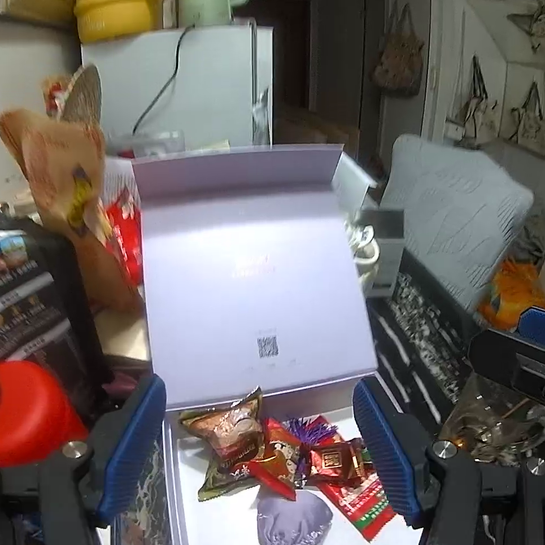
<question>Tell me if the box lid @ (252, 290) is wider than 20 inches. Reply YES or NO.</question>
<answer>NO</answer>
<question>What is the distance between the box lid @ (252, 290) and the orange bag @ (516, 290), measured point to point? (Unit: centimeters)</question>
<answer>141.9</answer>
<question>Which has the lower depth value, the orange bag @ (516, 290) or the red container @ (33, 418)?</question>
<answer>red container</answer>
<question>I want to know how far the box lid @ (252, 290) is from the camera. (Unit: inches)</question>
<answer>13.6</answer>
